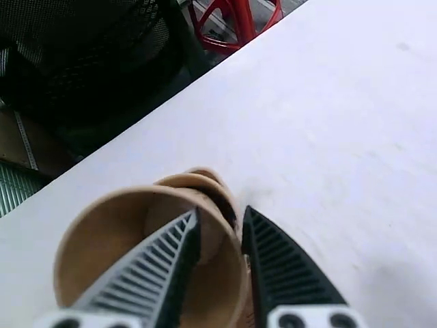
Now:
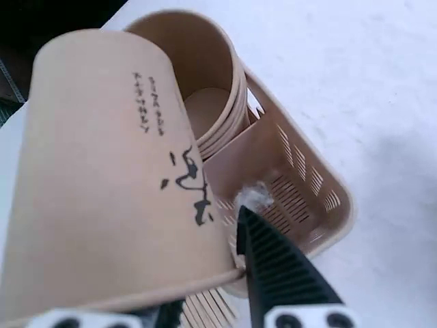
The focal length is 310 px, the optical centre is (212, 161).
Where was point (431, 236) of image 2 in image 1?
out of view
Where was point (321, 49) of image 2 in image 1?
[320, 175]
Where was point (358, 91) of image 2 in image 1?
[354, 218]
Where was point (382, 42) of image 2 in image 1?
[374, 175]
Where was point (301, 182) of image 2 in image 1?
hidden
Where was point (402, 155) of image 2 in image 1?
[397, 285]
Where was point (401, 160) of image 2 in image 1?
[396, 290]
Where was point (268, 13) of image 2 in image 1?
[273, 137]
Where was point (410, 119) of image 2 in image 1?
[403, 249]
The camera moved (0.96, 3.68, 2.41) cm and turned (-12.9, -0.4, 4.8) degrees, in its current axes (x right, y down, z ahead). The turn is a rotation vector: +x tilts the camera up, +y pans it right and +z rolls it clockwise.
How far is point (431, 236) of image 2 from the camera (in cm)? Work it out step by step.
In image 1: out of view, so can't triangulate
Estimated depth ~ 25.7 cm
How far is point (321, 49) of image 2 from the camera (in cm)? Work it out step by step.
In image 1: (320, 175)
Lens distortion: small
With the camera's turn undone = (320, 175) rotated by (12.9, 0.4, -4.8) degrees = (322, 95)
Disparity in y = 95 - 49 = 46 px
Pixels from centre = 95 - 161 = -66 px
Depth = (focal length * move down - pixels from centre * move ahead) / disparity = (310 * 3.68 - (-66) * 2.41) / 46 = (1140.8 - (-159.06)) / 46 = 1299.86 / 46 = 28.3 cm
